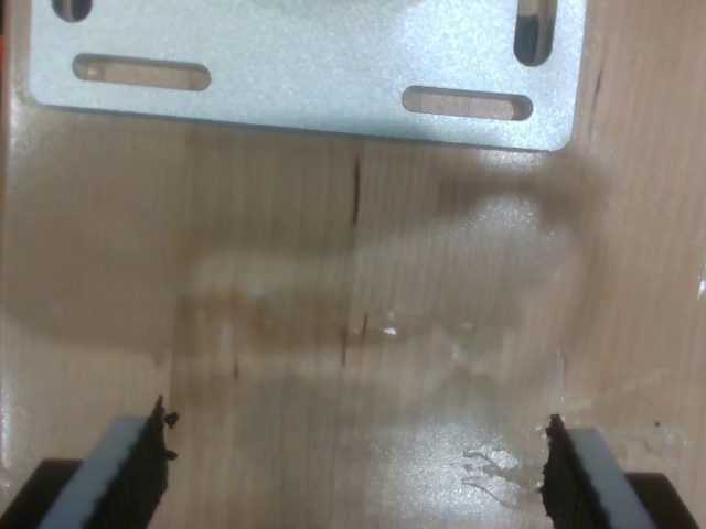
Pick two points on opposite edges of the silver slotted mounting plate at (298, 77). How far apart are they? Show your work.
True span ≈ 12.8 cm
Edge pixels: (28, 75), (578, 75)
Span in pixels = 578 - 28 = 550 px
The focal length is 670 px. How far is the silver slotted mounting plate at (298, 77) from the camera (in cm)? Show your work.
Depth = focal length · true span / span in pixels = 670 · 12.8 / 550 = 15.6 cm
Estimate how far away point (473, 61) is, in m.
0.160
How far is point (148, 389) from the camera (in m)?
0.173
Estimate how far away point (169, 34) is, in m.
0.156
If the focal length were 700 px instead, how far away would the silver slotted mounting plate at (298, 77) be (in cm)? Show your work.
Depth = focal length · true span / span in pixels = 700 · 12.8 / 550 = 16.3 cm
